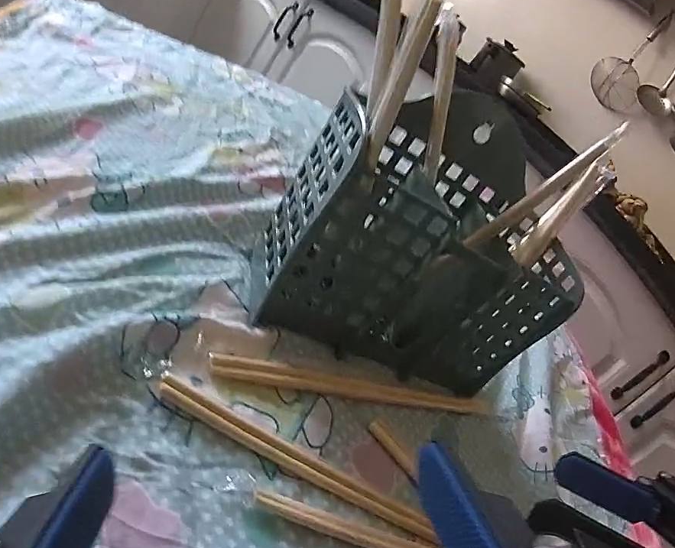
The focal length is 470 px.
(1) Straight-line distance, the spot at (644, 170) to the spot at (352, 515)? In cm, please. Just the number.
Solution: 131.5
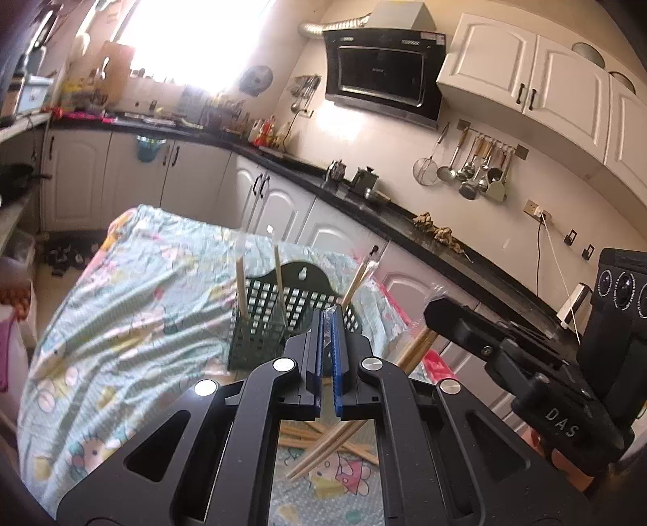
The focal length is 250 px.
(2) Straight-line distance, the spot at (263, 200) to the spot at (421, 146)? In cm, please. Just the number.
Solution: 96.3
